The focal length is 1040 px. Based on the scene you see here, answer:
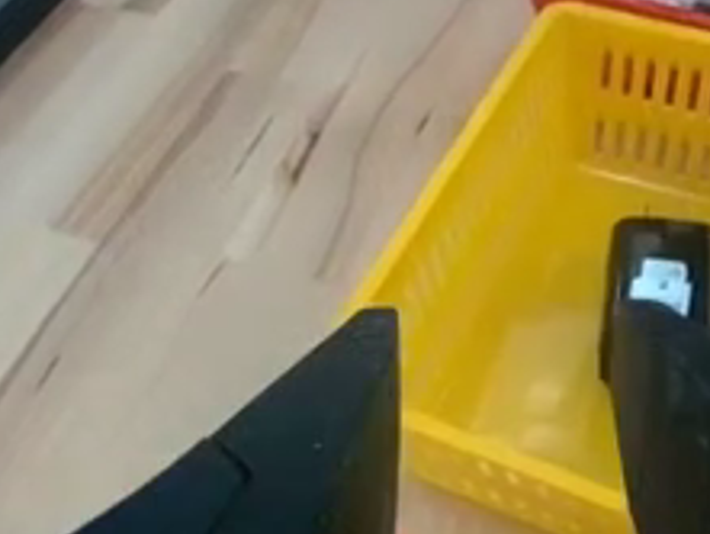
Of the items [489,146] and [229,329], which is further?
[229,329]

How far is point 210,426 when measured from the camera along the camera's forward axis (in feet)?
1.009

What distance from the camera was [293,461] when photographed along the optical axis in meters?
0.072

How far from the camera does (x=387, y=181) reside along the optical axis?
0.358 m

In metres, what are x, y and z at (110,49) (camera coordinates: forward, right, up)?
(0.429, -0.100, 0.090)

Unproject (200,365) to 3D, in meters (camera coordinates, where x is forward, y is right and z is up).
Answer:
(0.322, -0.046, -0.029)

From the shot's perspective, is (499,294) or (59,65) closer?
(499,294)

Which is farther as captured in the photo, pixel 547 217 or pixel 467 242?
pixel 547 217

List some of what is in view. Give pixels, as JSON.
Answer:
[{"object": "yellow mesh basket", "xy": [496, 210]}]

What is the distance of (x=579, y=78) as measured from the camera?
0.316 m

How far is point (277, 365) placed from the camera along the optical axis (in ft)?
1.042

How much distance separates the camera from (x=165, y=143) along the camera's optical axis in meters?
0.387

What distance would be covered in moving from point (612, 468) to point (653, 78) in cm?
11.6

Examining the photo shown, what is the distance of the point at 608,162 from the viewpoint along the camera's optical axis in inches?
12.92

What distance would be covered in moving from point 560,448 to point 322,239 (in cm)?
10.8

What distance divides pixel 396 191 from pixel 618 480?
12.7cm

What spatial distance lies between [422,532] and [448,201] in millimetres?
86

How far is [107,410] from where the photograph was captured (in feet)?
1.038
